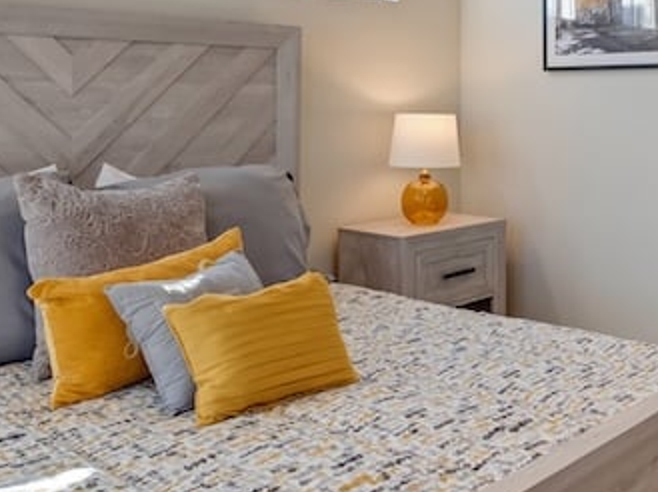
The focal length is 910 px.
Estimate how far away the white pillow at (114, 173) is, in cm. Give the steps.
Opposite edges: (95, 179), (135, 179)
Real size ≈ 12.1 cm
Size in the image = 135 - 95 = 40 px
Distance = focal length · real size / size in the image = 910 · 12.1 / 40 = 275.3 cm
